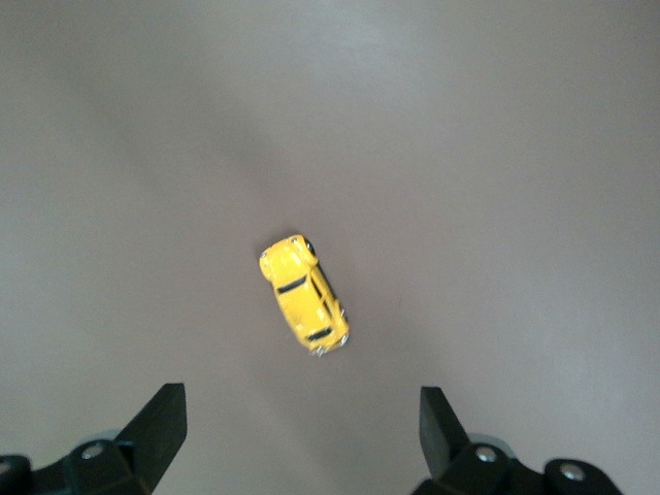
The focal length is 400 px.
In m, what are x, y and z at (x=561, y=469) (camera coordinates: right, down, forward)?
(0.056, 0.054, 0.096)

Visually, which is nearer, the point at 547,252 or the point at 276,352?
the point at 547,252

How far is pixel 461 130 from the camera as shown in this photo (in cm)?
32.9

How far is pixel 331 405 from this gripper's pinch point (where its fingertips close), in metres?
0.242

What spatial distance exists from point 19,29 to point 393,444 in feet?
1.682

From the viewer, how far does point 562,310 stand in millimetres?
348

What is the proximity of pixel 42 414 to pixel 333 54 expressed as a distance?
0.470m

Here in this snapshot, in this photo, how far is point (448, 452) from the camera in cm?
11.3

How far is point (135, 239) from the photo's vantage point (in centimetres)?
37.6

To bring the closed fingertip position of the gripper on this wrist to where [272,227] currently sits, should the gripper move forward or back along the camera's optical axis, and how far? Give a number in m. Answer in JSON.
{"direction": "forward", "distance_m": 0.197}

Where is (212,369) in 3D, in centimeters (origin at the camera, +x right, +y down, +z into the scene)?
(-11.8, 11.9, 39.3)

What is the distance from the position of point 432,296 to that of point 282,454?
0.729 feet

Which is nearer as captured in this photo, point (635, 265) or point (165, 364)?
point (635, 265)

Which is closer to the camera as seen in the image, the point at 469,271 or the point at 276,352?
the point at 469,271

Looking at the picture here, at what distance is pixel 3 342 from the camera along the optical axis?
0.412 metres

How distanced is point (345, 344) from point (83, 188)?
0.943ft

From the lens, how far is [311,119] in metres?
0.339

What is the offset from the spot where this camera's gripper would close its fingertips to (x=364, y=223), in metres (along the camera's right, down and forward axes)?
(0.039, -0.082, 0.188)

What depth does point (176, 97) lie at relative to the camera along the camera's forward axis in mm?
347

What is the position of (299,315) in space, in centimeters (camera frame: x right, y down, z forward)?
(-2.8, 5.6, 33.9)

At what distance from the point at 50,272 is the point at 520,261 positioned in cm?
44.5

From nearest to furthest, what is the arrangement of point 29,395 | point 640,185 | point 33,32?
point 640,185
point 33,32
point 29,395

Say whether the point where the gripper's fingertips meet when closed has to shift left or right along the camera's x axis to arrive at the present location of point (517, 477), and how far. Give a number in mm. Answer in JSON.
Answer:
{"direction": "right", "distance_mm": 57}

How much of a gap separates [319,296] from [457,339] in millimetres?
134

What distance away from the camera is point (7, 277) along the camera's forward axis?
0.397m

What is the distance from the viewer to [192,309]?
38.3cm

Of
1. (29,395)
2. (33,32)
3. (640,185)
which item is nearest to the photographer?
(640,185)
